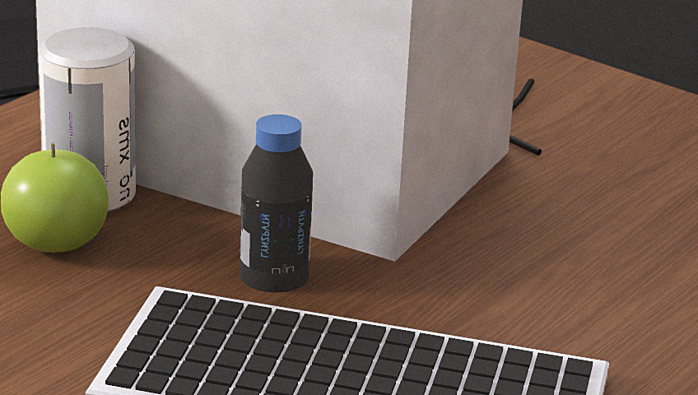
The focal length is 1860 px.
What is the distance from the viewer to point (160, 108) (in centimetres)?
134.1

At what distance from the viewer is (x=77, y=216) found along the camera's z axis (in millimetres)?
1253

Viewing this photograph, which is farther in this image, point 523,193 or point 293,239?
point 523,193

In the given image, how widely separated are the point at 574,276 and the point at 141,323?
30.9 centimetres

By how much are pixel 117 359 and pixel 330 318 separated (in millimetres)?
143

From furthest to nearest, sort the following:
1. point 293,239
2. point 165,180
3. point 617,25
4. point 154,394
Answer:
1. point 617,25
2. point 165,180
3. point 293,239
4. point 154,394

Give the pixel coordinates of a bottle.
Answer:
[276,208]

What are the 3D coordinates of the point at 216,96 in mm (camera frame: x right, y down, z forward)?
(-93, -71, 1312)

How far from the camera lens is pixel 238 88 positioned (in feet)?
4.267

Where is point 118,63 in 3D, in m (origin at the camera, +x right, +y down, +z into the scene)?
(-0.159, -0.093, 1.287)

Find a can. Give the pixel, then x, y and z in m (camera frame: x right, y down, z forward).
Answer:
(92, 104), at (-0.178, -0.065, 1.290)

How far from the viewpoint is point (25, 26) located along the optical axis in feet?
9.366

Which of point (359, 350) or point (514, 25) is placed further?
point (514, 25)

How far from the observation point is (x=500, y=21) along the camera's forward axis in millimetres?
1363

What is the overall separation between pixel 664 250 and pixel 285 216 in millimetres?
287

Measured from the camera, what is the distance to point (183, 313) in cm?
119.3

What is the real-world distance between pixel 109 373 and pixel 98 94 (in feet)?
0.778

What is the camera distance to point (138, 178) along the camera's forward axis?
1.378 m

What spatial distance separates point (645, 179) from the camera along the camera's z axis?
1.425 metres
